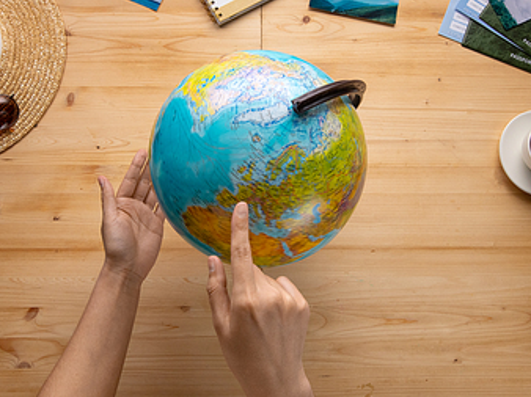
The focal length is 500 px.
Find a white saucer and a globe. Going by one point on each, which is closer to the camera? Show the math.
White saucer: pixel (517, 160), depth ≈ 80.2 cm
Globe: pixel (260, 154), depth ≈ 49.2 cm
Depths: 49.2 < 80.2
Closer: globe
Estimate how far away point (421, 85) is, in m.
0.838
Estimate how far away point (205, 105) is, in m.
0.512
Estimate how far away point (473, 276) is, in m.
0.797
